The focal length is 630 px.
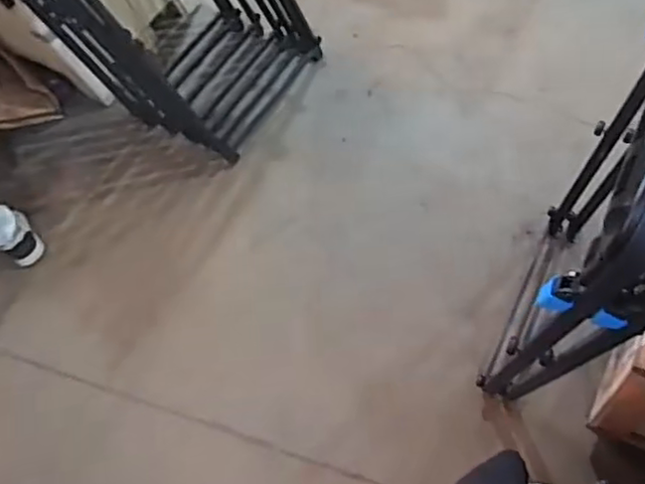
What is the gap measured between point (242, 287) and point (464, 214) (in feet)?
2.25

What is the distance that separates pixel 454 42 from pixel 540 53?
0.36 meters

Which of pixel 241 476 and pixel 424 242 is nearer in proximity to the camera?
pixel 241 476

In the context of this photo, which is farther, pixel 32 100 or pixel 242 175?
pixel 32 100

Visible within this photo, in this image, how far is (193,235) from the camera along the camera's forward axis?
1.99 meters

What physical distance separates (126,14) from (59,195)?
0.64 meters

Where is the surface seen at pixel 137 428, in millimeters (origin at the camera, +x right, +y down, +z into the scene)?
(-448, 461, 1752)

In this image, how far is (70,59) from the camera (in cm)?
203.9

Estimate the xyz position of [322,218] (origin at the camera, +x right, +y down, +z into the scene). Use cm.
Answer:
(1.1, -7.8, 186.7)

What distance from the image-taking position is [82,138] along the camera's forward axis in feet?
7.06

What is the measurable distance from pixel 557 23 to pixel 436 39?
1.508 feet

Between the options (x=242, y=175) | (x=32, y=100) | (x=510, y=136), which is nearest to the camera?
(x=510, y=136)

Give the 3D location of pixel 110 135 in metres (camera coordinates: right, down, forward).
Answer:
(-0.671, -0.360, 2.162)

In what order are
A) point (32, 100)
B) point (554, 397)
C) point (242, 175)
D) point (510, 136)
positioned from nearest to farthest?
point (554, 397) < point (510, 136) < point (242, 175) < point (32, 100)

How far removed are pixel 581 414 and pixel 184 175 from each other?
135.6cm

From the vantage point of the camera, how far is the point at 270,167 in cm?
194.6

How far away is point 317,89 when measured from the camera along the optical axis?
6.815ft

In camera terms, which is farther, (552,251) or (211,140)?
(211,140)

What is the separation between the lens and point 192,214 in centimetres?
200.2

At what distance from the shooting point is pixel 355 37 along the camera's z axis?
7.050ft

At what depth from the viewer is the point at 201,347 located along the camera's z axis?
1.89 metres

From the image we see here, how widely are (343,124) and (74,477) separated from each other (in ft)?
3.92

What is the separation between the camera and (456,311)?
169.5 cm
